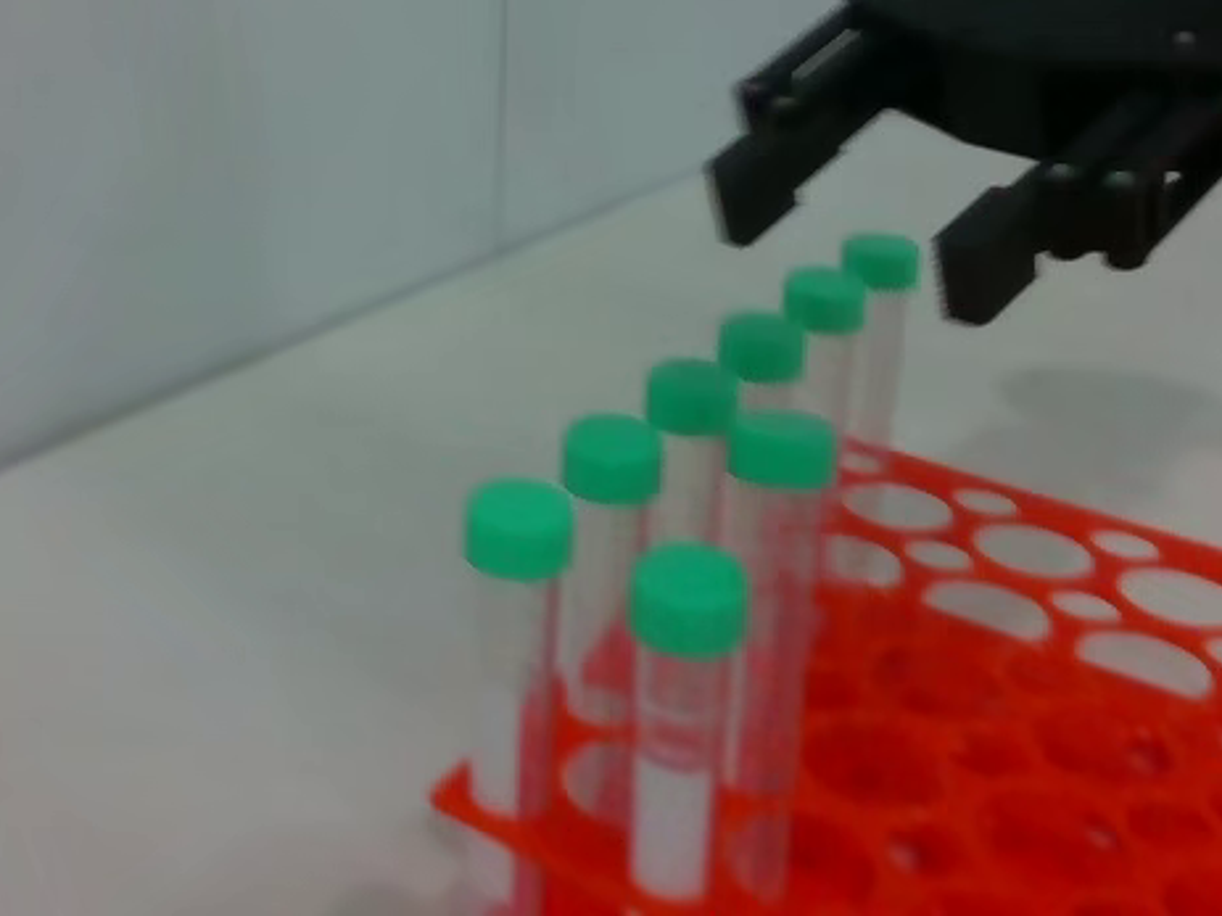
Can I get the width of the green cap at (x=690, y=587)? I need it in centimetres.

2.0 cm

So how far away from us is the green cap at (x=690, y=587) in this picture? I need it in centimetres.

28.0 cm

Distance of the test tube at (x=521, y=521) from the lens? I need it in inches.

11.8 in

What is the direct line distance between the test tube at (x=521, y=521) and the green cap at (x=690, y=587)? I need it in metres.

0.035 m

